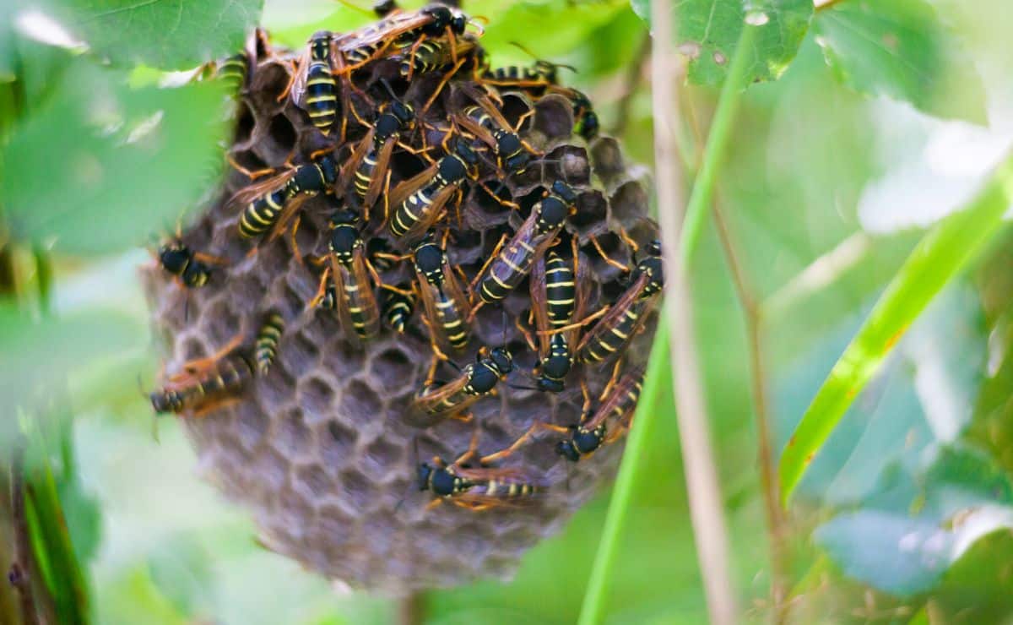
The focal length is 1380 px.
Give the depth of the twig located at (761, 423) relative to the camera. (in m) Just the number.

0.161

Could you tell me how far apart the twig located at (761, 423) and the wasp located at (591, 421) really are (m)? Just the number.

0.020

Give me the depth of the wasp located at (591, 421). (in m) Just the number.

0.163

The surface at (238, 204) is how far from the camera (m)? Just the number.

0.161

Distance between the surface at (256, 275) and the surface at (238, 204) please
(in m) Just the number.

0.010

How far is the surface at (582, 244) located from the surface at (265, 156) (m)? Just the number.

0.038

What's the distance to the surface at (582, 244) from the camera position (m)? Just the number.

0.162

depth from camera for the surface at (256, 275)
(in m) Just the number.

0.166

